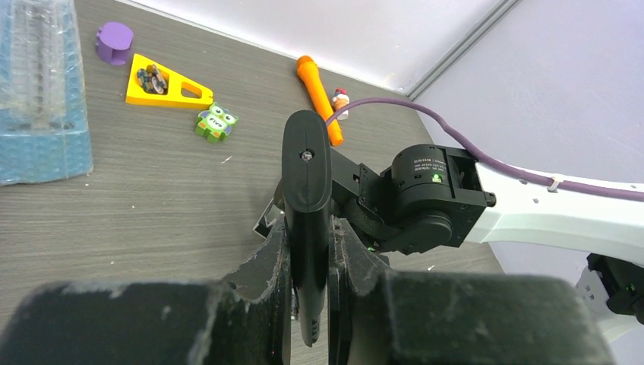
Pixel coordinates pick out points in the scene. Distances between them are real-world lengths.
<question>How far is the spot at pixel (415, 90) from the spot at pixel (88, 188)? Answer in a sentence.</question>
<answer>In the real scene, the spot at pixel (415, 90) and the spot at pixel (88, 188) are separated by 972 mm, point to point.</answer>
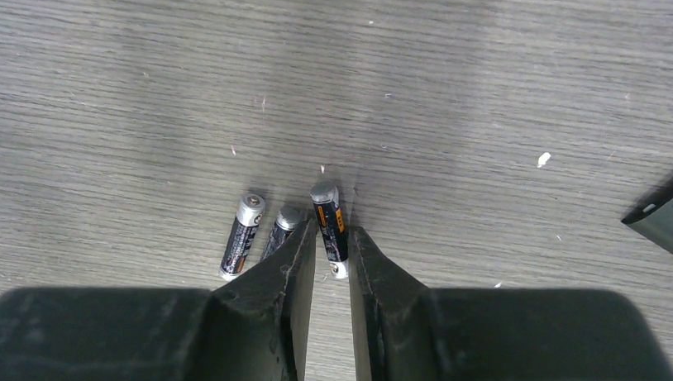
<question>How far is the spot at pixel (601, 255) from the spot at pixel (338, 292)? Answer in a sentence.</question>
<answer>In the real scene, the spot at pixel (601, 255) and the spot at pixel (338, 292) are separated by 113 mm, point to point.</answer>
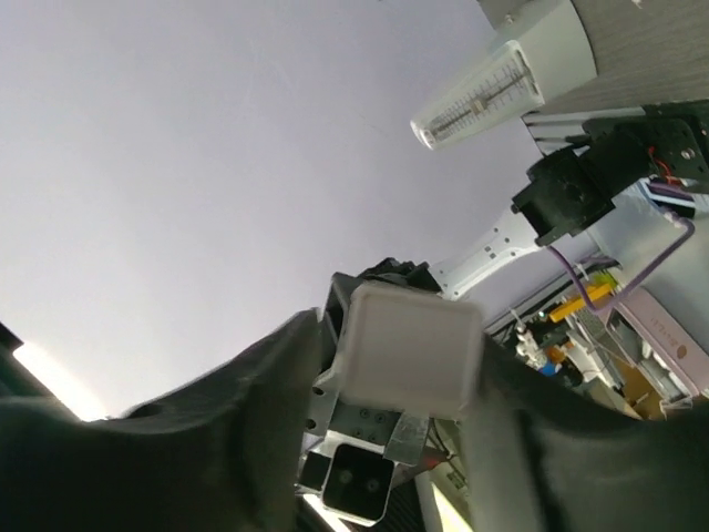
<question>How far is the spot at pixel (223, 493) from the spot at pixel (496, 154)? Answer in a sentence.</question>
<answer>In the real scene, the spot at pixel (223, 493) and the spot at pixel (496, 154) are separated by 823 mm, point to point.</answer>
